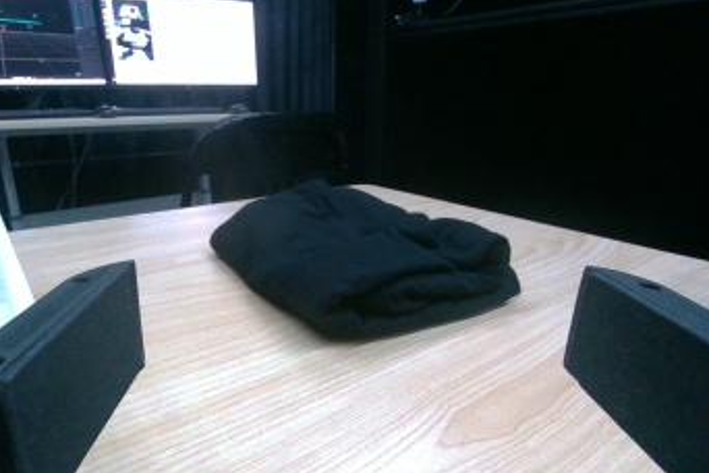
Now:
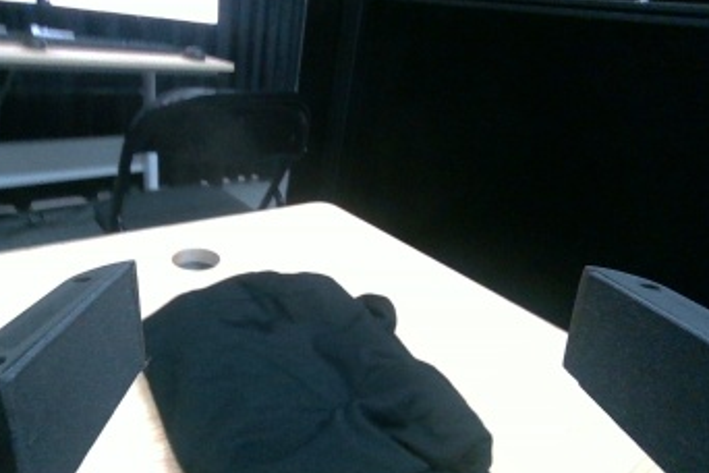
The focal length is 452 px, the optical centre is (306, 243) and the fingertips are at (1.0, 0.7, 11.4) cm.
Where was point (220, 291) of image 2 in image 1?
[280, 196]
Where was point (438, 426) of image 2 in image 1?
[463, 240]
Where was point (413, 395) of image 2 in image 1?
[441, 224]
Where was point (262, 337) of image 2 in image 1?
[317, 221]
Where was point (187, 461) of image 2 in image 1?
[262, 279]
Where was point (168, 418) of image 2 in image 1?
[245, 267]
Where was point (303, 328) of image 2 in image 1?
[350, 221]
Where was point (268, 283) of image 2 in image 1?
[318, 189]
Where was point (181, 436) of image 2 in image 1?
[256, 268]
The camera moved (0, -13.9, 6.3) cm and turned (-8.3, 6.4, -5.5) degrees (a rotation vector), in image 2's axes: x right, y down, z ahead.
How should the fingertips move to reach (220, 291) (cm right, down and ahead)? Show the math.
Same point in image 1: (280, 196)
Lens distortion: small
Without the rotation = (280, 196) rotated by (8.3, -6.4, 5.5) degrees = (235, 122)
Disparity in y = 122 - 291 = -169 px
Pixels from centre = 122 - 243 = -121 px
Depth = (focal length * move down - pixels from centre * move ahead) / disparity = (452 * (-13.9) - (-121) * 6.3) / (-169) = (-6282.8 - (-762.3)) / (-169) = -5520.5 / (-169) = 32.7 cm
Right of the camera = (x - centre x) * depth / focal length = (220 - 306) * 32.7 / 452 = -6.2 cm
Down from the camera = (y - centre y) * depth / focal length = (291 - 243) * 32.7 / 452 = 3.5 cm
Offset = (right, down, depth) - fingertips = (-6.2, 3.5, 32.7) - (1.0, 0.7, 11.4) = (-7.2, 2.8, 21.3) cm
Would closing now pinch that exact spot? no
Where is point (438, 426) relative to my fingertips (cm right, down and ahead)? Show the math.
Same point in image 1: (463, 240)
Lens distortion: small
Without the rotation = (463, 240) rotated by (8.3, -6.4, 5.5) degrees = (412, 188)
Disparity in y = 188 - 426 = -238 px
Pixels from centre = 188 - 243 = -55 px
Depth = (focal length * move down - pixels from centre * move ahead) / disparity = (452 * (-13.9) - (-55) * 6.3) / (-238) = (-6282.8 - (-346.5)) / (-238) = -5936.3 / (-238) = 24.9 cm
Right of the camera = (x - centre x) * depth / focal length = (438 - 306) * 24.9 / 452 = 7.3 cm
Down from the camera = (y - centre y) * depth / focal length = (426 - 243) * 24.9 / 452 = 10.1 cm
Offset = (right, down, depth) - fingertips = (7.3, 10.1, 24.9) - (1.0, 0.7, 11.4) = (6.3, 9.4, 13.5) cm
Would closing now pinch that exact spot? no
